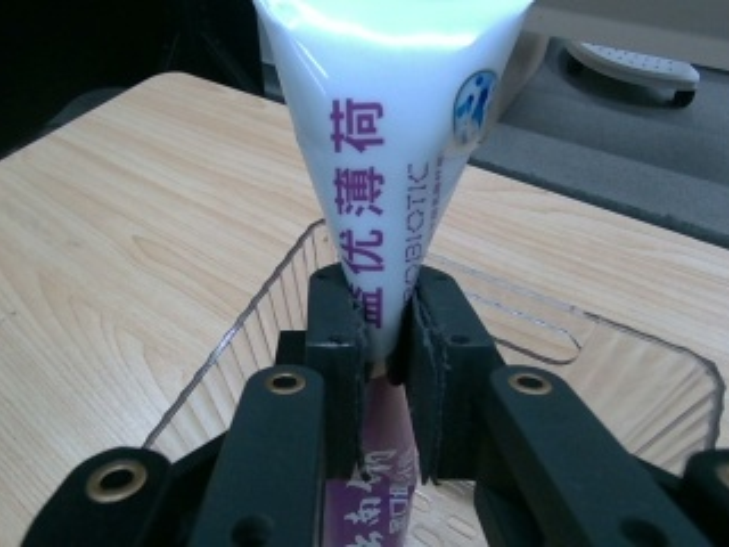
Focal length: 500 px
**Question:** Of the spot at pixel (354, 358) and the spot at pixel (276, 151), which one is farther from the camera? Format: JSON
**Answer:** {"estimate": "spot at pixel (276, 151)"}

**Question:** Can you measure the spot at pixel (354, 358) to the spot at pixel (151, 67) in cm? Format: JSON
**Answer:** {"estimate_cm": 175.8}

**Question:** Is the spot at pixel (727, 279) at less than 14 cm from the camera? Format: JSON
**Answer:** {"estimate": false}

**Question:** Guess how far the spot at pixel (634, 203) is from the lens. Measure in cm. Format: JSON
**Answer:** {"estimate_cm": 123.5}

